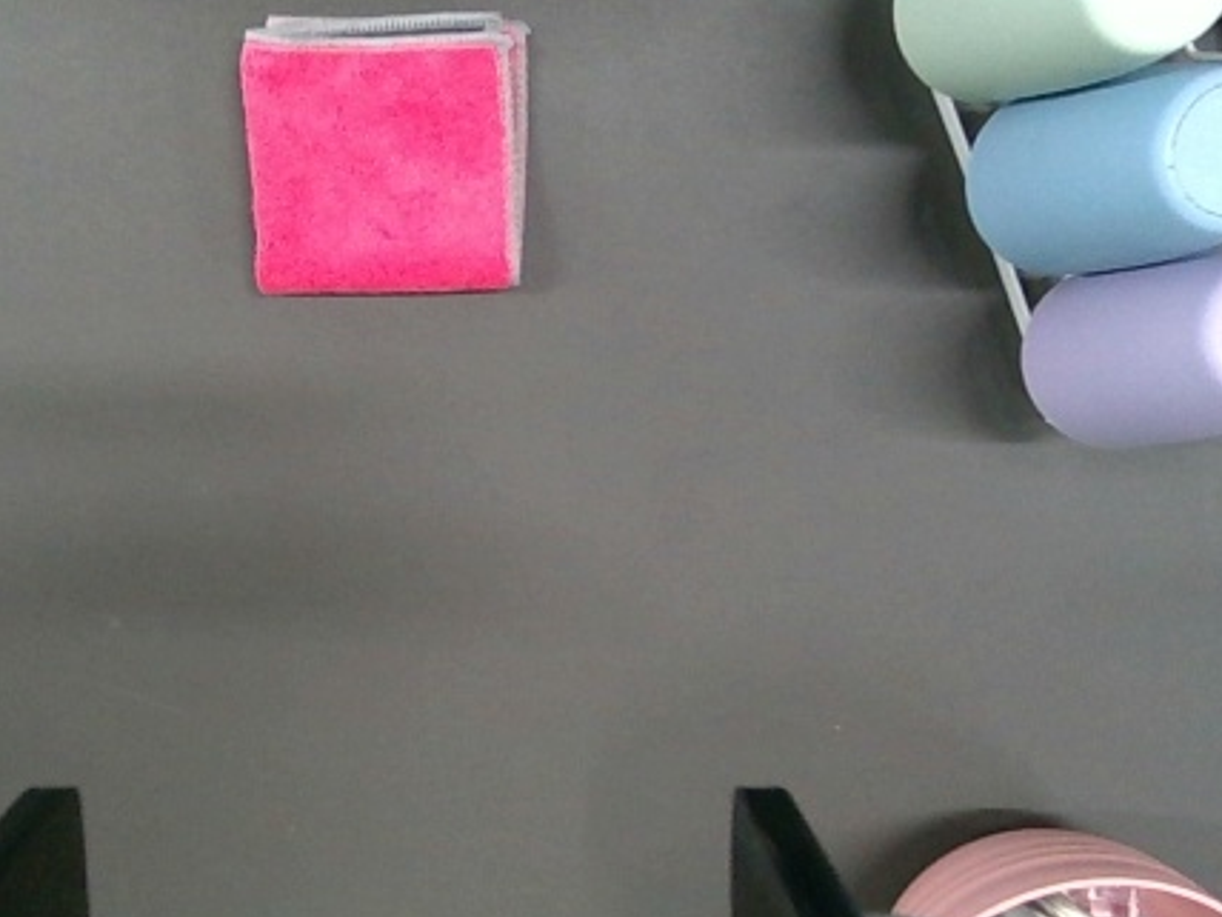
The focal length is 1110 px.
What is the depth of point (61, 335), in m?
0.54
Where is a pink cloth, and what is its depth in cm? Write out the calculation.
Pixel: (384, 118)
Edges: (249, 154), (523, 154)
Size in pixels = 523 - 249 = 274 px
True size ~ 12.2 cm
Depth = focal length * true size / size in pixels = 1110 * 12.2 / 274 = 49.4 cm
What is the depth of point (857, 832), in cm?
59.2
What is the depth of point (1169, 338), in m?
0.38
